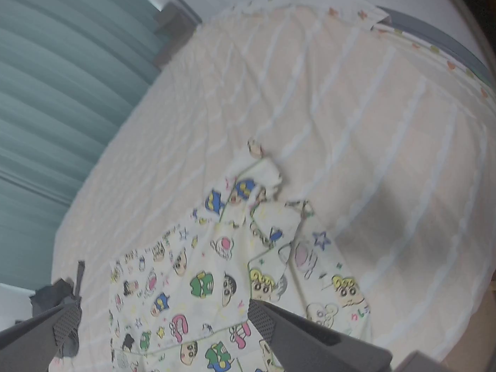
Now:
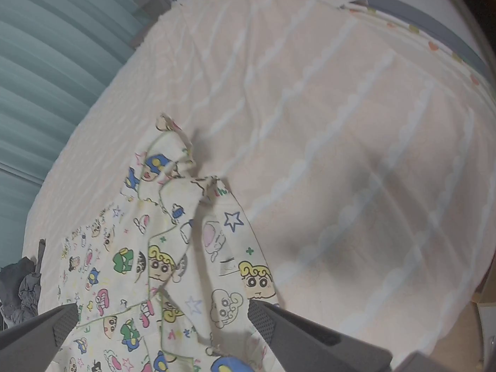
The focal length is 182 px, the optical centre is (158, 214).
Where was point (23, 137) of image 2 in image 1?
[50, 157]
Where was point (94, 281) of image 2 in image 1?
[164, 307]
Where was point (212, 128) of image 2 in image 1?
[284, 152]
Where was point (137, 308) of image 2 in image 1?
[228, 331]
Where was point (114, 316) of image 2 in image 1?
[195, 341]
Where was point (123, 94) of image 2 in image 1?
[159, 113]
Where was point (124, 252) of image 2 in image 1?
[201, 276]
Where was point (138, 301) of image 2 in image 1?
[229, 324]
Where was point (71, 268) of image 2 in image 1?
[127, 293]
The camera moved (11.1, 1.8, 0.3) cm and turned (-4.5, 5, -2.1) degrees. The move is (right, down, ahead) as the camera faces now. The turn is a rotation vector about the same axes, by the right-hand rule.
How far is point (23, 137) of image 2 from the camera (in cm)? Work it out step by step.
Same point in image 1: (50, 157)
Lens distortion: too large to triangulate
Depth by eye ≈ 120.1 cm
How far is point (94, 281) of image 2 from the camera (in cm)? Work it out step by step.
Same point in image 1: (164, 307)
Lens distortion: too large to triangulate
Depth by eye ≈ 36.6 cm
